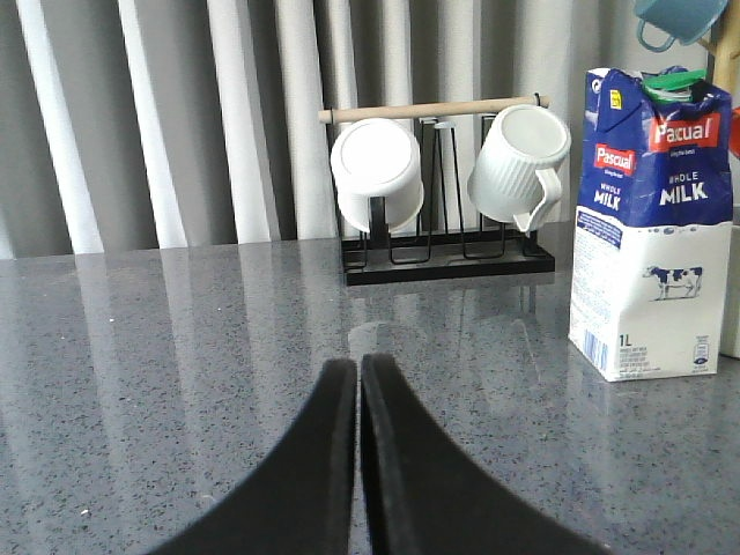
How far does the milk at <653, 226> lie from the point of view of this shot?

34.8 cm or so.

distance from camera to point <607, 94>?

Somewhere near 36.8 cm.

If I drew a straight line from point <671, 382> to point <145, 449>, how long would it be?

About 34.0 cm.

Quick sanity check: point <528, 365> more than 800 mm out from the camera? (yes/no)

No.

